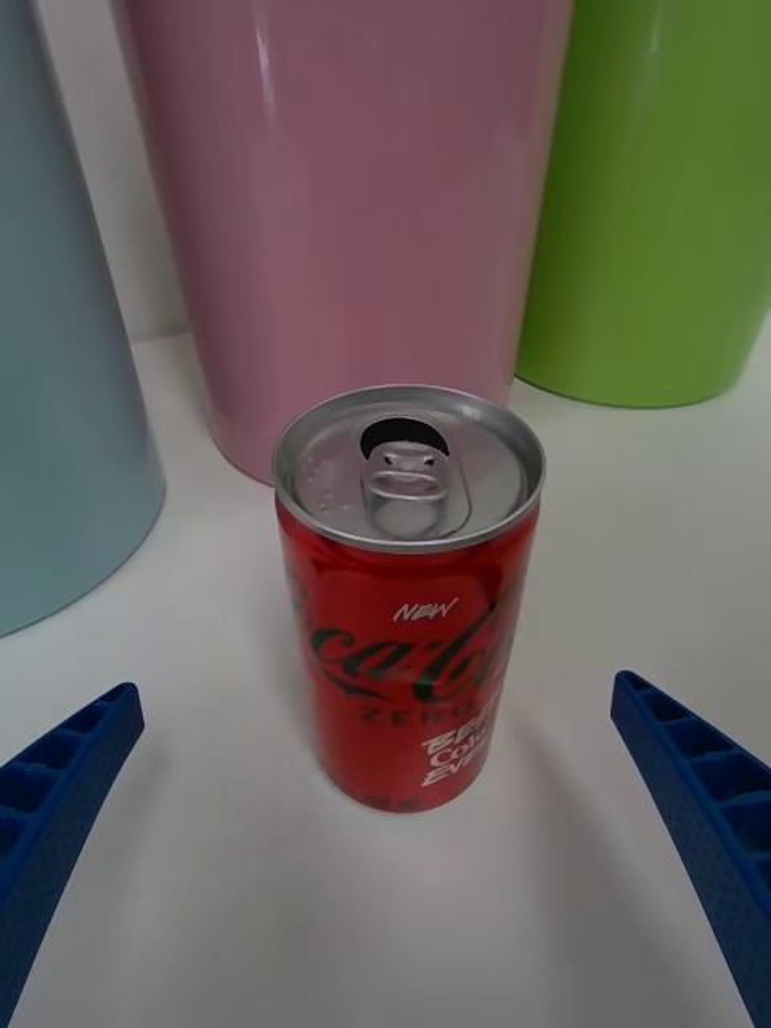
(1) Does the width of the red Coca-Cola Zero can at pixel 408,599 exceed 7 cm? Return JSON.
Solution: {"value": false}
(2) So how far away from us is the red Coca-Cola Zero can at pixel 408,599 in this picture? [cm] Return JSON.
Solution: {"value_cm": 10.9}
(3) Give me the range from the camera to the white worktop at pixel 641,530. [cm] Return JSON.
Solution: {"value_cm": 25.2}
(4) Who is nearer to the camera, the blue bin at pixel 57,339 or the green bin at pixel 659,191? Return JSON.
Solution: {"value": "blue bin"}
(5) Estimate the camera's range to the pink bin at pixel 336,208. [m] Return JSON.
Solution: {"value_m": 0.191}
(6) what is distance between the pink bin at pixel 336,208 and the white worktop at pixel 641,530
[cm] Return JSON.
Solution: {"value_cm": 16.6}
